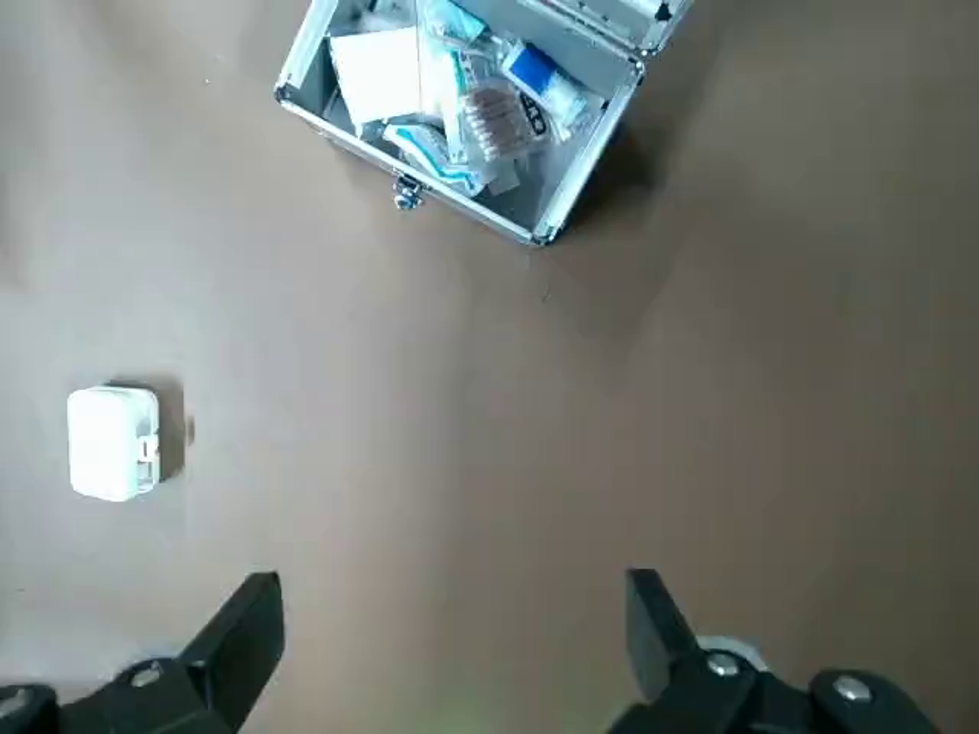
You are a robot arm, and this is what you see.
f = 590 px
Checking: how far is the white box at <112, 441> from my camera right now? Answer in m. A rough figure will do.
0.58 m.

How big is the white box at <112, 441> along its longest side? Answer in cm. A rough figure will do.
12 cm.

